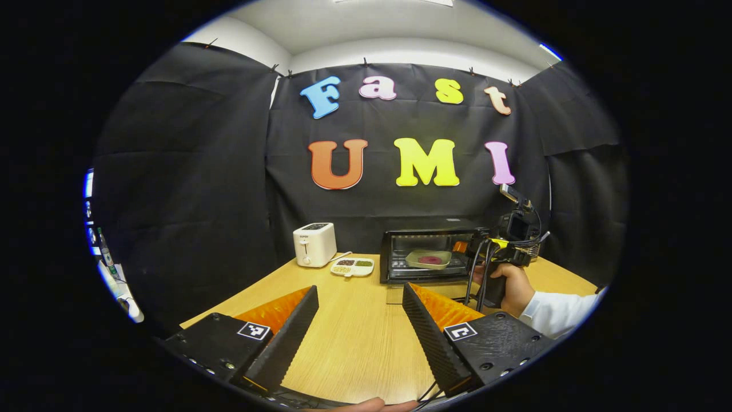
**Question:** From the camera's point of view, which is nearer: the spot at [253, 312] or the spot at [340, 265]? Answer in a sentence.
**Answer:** Of the spot at [253, 312] and the spot at [340, 265], the shallower in depth is the spot at [253, 312].

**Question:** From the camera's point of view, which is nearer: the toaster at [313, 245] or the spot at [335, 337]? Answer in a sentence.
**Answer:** Of the toaster at [313, 245] and the spot at [335, 337], the shallower in depth is the spot at [335, 337].

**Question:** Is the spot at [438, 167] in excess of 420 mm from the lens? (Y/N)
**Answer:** Y

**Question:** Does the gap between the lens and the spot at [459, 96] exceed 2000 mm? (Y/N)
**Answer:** N

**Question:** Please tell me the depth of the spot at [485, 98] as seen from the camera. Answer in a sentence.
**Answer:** The depth of the spot at [485, 98] is 750 mm.

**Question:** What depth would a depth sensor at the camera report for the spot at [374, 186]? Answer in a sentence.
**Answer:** The camera sees the spot at [374, 186] at a depth of 885 mm.

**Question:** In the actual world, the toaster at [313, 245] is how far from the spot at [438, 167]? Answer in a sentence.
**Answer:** The real-world distance between the toaster at [313, 245] and the spot at [438, 167] is approximately 718 mm.

